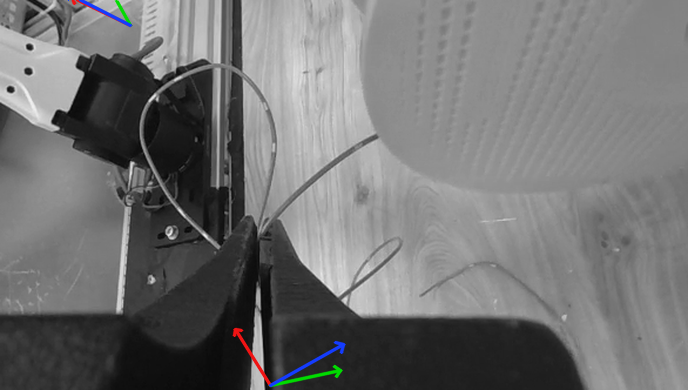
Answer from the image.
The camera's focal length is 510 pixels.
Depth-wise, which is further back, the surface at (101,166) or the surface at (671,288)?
The surface at (101,166)
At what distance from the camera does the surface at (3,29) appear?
About 13.1 in
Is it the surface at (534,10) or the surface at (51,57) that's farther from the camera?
The surface at (51,57)
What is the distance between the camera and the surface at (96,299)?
About 20.1 in
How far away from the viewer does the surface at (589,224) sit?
About 13.2 in
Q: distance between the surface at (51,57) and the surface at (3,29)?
About 1.5 in
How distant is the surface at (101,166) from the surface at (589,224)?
About 19.7 in
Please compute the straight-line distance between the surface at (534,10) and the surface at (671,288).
About 10.7 in
